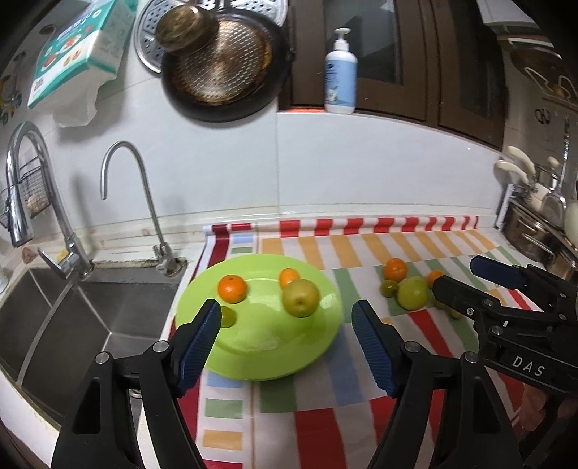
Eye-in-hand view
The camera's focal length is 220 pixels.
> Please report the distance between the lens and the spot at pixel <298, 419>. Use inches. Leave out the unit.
6.7
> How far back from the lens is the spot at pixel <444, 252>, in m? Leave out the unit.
0.401
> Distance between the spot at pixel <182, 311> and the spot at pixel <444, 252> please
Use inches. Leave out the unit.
20.2
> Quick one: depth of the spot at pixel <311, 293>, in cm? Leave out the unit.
26.6
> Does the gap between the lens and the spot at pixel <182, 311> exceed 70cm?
Nope.
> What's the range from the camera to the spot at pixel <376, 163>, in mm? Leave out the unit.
408
